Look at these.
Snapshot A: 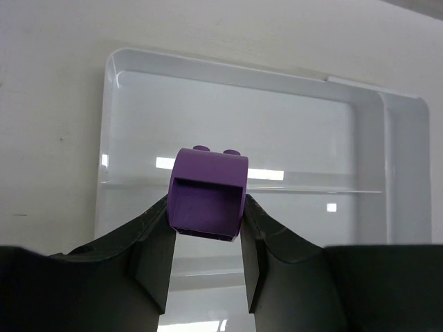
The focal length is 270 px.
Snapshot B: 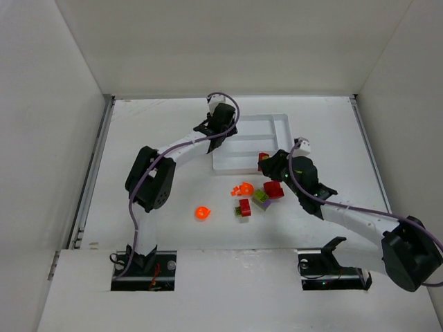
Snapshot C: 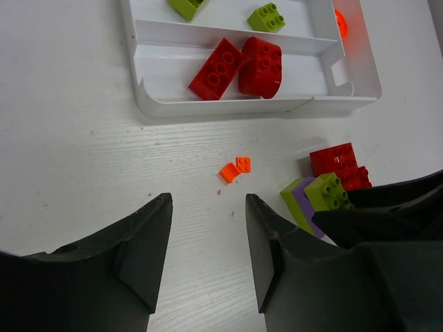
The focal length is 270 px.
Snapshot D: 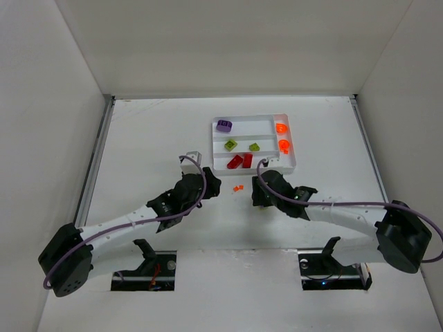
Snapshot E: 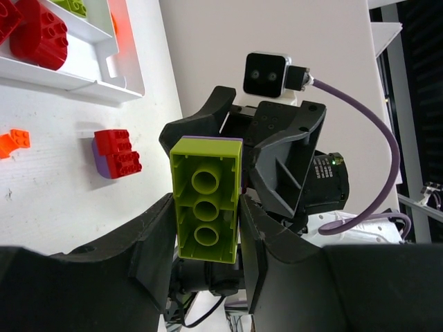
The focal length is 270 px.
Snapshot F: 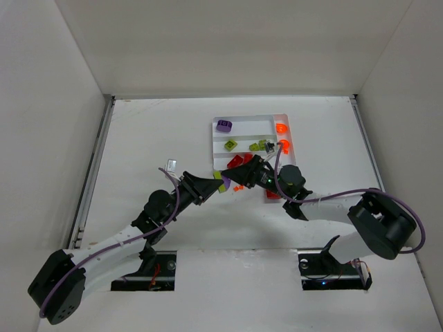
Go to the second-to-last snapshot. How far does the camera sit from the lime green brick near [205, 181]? 139 mm
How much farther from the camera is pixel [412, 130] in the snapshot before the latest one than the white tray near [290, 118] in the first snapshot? 3009 mm
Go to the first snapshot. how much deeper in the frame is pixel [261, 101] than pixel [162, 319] 163 mm
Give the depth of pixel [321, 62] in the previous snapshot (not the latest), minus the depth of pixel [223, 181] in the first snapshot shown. 612 mm
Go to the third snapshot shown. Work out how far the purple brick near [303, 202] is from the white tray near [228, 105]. 128 mm
